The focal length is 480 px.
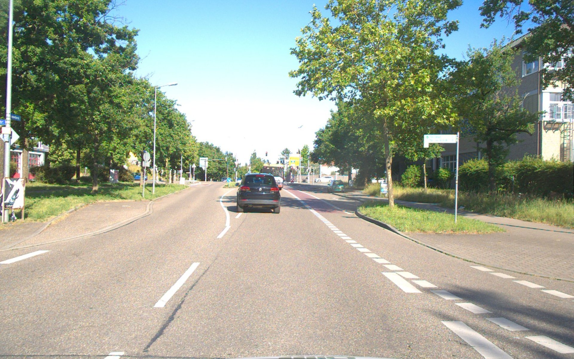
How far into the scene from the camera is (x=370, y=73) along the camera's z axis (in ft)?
64.5

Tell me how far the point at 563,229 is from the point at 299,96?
11.1 metres

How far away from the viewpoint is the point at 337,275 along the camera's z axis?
783 cm

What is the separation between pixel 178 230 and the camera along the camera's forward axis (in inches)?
545

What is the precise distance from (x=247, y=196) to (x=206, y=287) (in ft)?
42.3

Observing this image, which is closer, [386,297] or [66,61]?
[386,297]

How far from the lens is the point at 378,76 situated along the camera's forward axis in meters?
18.4

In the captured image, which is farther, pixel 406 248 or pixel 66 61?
pixel 66 61

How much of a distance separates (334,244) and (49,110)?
15.5 m

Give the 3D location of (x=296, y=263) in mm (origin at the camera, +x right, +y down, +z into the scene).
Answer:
(84, 1524, 8884)

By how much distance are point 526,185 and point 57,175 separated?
44.3m

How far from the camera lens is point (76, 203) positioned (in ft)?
74.2

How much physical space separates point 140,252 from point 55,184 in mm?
41936

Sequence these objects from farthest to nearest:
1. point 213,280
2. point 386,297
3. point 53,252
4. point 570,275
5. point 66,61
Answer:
point 66,61 > point 53,252 > point 570,275 > point 213,280 > point 386,297

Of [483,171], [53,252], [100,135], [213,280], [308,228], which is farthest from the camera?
[100,135]

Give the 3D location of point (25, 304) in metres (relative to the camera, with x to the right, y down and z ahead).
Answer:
(-3.25, 1.49, 5.91)

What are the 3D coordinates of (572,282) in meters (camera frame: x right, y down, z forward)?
(4.56, 1.65, 7.85)

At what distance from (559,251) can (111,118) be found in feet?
87.9

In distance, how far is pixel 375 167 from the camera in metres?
59.3

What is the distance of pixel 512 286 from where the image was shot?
7.42 meters

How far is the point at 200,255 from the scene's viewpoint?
9.51 m

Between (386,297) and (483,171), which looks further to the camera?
(483,171)

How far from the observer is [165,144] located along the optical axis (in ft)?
142
